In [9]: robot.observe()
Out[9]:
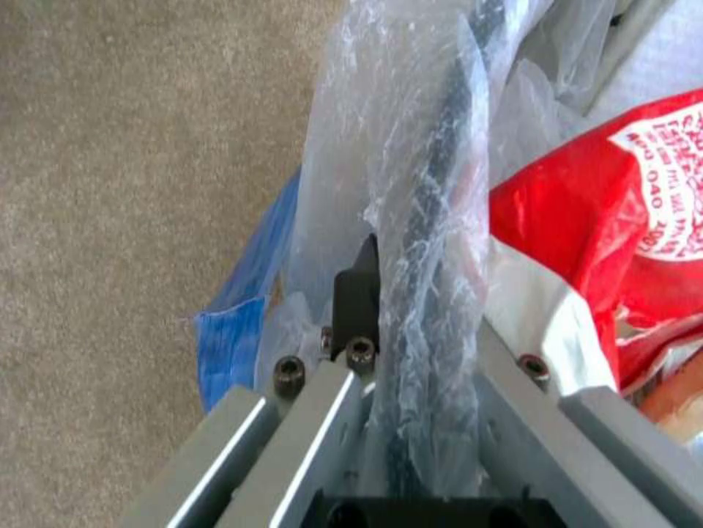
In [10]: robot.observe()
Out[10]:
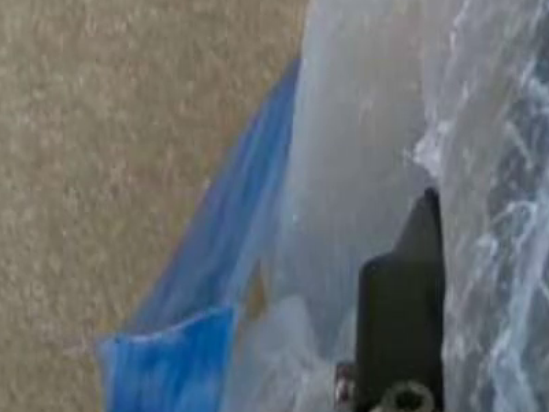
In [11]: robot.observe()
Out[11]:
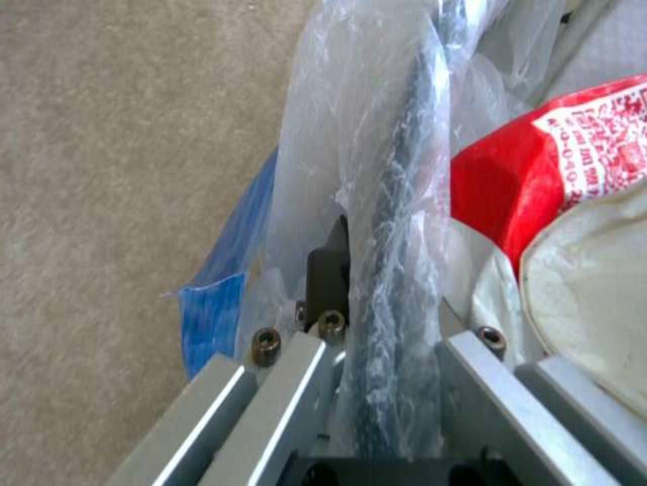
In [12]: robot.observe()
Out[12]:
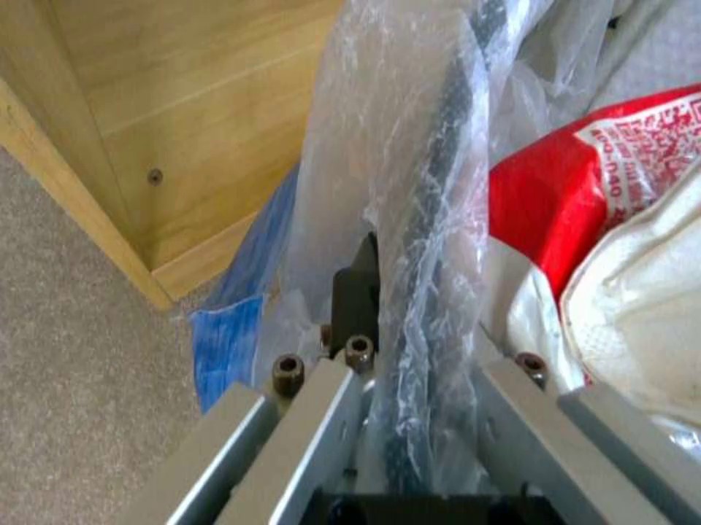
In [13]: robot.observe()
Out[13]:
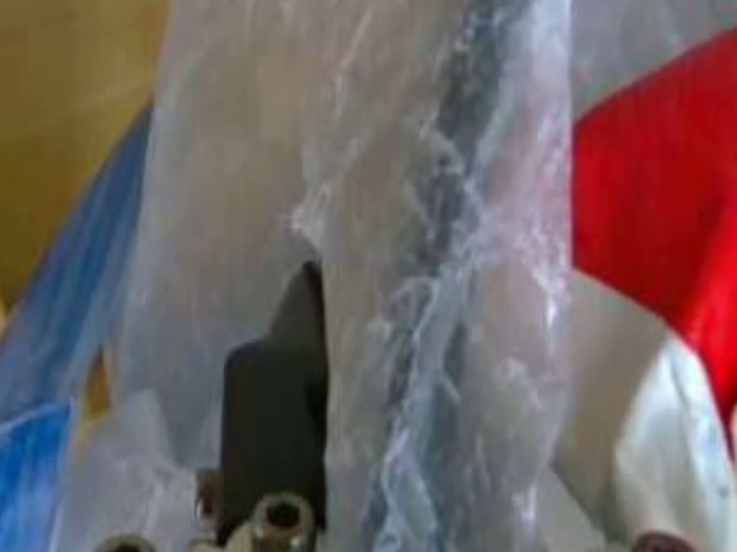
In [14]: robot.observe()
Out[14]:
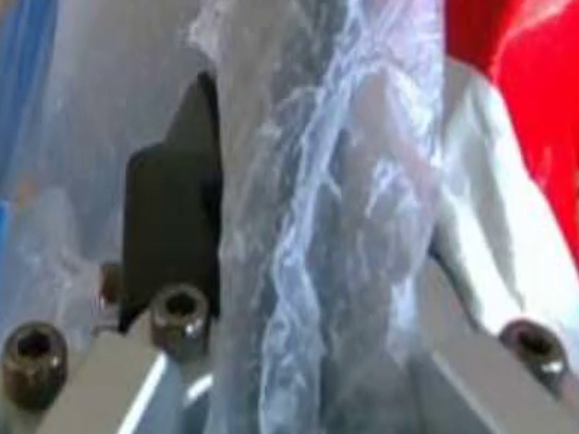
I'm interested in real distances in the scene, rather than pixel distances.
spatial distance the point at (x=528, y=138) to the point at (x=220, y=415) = 5.8 centimeters
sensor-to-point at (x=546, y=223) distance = 11.6 centimeters
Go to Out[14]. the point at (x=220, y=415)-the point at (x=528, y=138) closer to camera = the point at (x=220, y=415)
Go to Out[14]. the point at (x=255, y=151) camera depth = 10.1 centimeters
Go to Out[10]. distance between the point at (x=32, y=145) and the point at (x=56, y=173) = 1.6 centimeters
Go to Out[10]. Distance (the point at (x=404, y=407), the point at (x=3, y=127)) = 32.1 centimeters
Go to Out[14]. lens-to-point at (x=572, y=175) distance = 12.6 centimeters
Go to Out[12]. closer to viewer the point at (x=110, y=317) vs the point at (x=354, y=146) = the point at (x=354, y=146)
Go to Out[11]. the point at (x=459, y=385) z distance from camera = 8.3 centimeters
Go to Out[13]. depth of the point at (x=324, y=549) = 9.8 centimeters
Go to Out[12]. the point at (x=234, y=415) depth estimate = 8.0 centimeters
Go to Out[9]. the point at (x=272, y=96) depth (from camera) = 39.0 centimeters
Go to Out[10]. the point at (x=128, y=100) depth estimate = 38.4 centimeters
